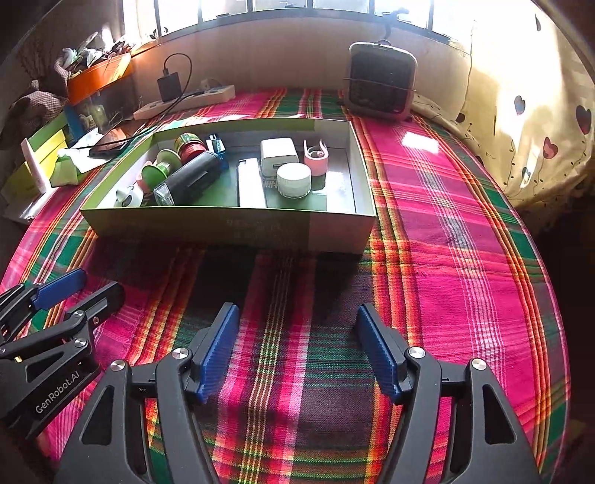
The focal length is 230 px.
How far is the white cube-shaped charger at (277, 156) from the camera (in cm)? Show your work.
Actual size ≈ 3.2 cm
Opposite edges: (260, 158), (297, 155)
Size in the image = √((297 − 260)² + (158 − 155)²) = 37 px
Distance = focal length × actual size ÷ size in the image = 230 × 3.2 ÷ 37 = 19.9 cm
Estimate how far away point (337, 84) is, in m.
0.430
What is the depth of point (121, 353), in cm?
10.1
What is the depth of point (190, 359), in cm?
6.9
